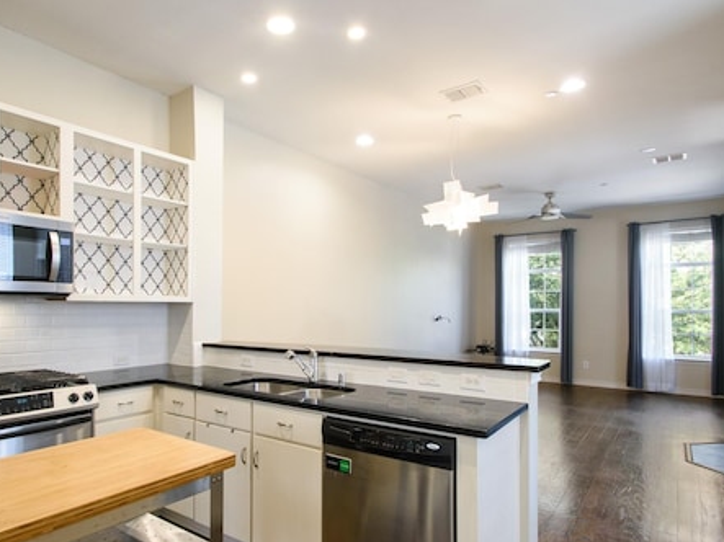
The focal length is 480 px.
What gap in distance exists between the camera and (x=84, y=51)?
2956 millimetres

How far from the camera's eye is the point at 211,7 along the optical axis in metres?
2.59

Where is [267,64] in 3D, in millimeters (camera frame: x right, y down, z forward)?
(-655, -1391, 3221)

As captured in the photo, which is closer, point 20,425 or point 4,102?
point 20,425

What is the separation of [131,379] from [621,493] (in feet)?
11.8

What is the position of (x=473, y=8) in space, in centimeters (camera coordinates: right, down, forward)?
(58, -140, 272)

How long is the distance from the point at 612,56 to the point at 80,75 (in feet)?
11.4

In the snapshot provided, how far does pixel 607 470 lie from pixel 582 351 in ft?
15.6

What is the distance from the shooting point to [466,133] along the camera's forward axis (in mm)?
4644

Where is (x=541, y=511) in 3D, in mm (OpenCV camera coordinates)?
(1204, 1650, 3345)

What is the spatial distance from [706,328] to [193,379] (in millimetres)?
7900

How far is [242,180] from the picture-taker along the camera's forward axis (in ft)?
14.0

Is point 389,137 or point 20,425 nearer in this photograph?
point 20,425

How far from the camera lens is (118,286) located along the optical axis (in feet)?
10.1

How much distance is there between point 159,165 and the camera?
3.34 meters

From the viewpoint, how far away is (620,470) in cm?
422

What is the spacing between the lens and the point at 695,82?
3.76 metres

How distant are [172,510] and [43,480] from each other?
1457 millimetres

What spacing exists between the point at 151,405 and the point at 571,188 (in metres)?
6.16

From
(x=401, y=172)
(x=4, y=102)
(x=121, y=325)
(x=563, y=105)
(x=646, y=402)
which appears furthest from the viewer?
(x=646, y=402)

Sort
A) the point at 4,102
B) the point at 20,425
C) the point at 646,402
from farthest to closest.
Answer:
the point at 646,402 > the point at 4,102 > the point at 20,425

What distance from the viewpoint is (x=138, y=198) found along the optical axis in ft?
9.90

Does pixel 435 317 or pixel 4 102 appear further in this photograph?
pixel 435 317
